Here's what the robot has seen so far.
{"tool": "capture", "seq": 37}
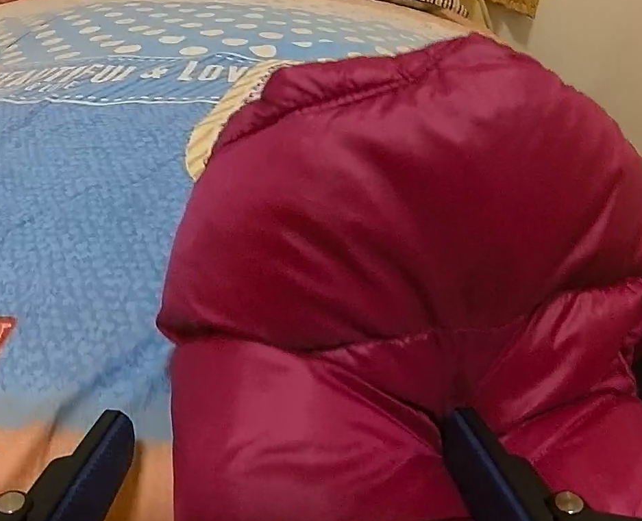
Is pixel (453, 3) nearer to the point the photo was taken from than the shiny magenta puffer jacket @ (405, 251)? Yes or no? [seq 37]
no

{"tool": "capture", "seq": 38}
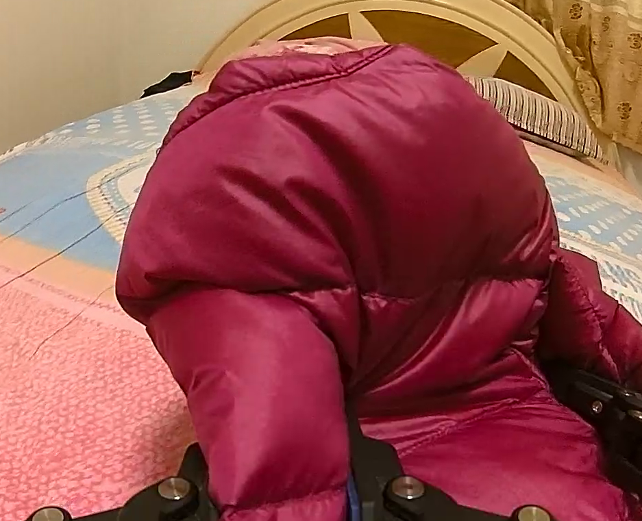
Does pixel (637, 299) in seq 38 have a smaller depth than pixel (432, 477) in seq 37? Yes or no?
no

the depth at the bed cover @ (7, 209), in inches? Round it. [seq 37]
about 7 inches

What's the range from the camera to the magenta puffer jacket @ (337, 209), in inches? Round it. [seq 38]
about 4 inches

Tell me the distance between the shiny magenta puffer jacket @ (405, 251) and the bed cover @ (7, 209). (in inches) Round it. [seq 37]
about 8 inches

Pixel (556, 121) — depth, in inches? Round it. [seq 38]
about 50 inches

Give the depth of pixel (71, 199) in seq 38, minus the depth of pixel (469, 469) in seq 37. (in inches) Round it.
15 inches

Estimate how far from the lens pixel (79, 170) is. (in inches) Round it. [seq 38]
about 22 inches

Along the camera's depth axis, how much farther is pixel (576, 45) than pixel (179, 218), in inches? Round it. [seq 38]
about 51 inches

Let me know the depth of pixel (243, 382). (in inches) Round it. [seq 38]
about 3 inches

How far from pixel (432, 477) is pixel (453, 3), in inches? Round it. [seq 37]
about 51 inches

